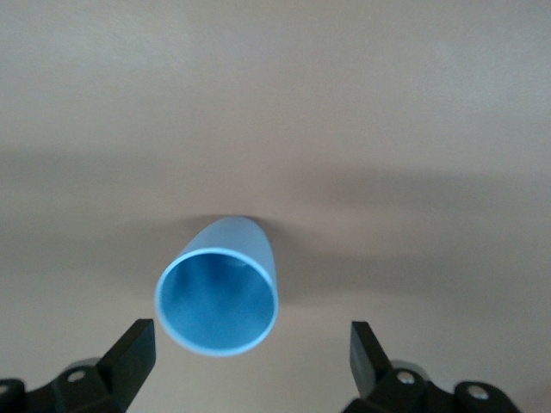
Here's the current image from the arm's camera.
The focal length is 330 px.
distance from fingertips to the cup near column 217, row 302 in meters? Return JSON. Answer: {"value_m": 0.111}
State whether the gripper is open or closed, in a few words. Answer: It is open.
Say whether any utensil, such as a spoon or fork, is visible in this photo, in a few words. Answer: No, none is visible.
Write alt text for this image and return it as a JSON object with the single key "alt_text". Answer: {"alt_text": "A blue cup on a plain pale surface, seen from above, with two black gripper fingers at the bottom of the frame."}
